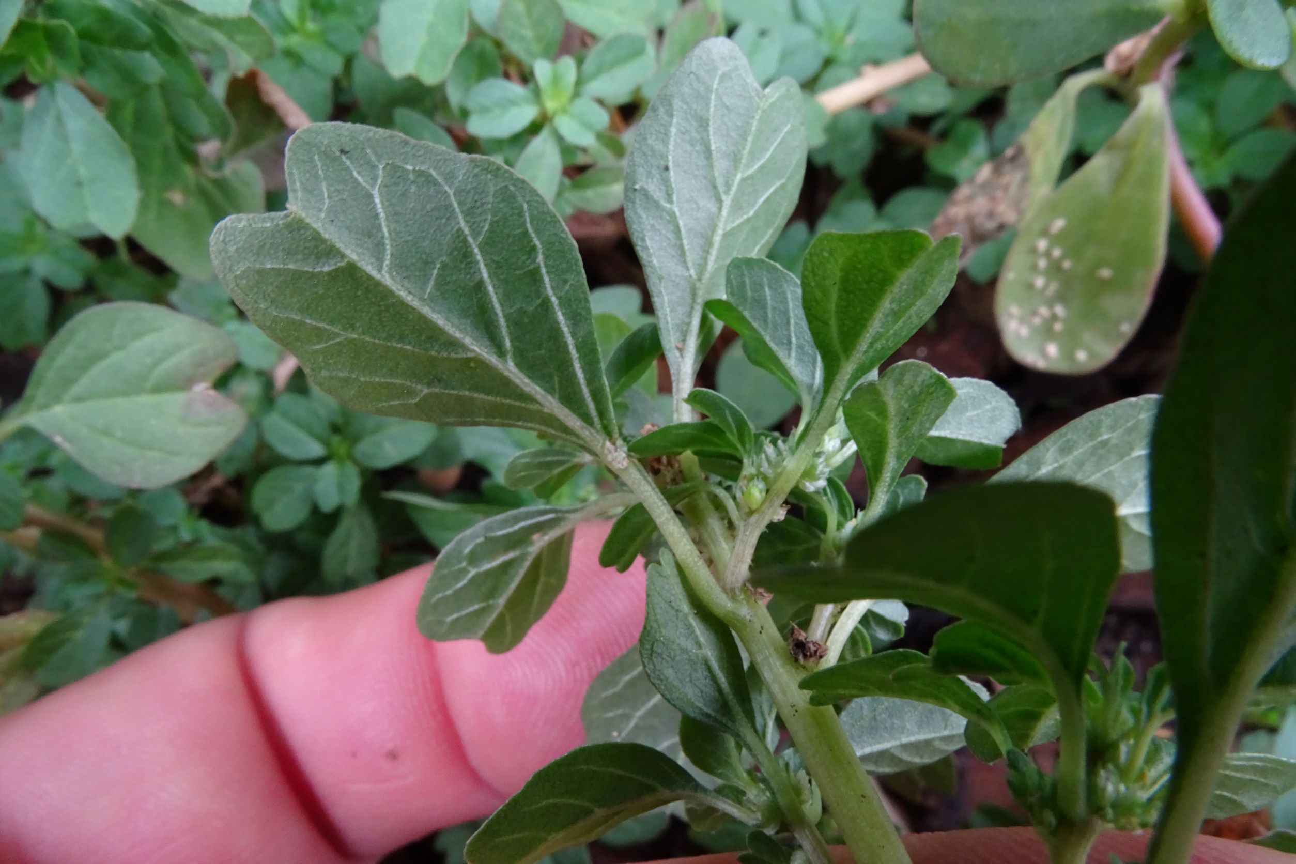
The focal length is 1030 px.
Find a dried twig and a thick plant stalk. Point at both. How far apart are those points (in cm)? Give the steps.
Dried twig: at (874, 83), depth ≈ 10.7 cm
Thick plant stalk: at (1192, 203), depth ≈ 9.9 cm
Offset across the image ≈ 3.2 cm
Depth offset = 10.7 − 9.9 = 0.8 cm
Total distance = √(offset across the image² + depth offset²) = √(3.2² + 0.8²) = 3.3 cm
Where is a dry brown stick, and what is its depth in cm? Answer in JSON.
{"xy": [148, 582], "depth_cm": 10.0}
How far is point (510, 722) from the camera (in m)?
0.100
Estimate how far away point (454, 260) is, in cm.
5.4
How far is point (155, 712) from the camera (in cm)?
9.4
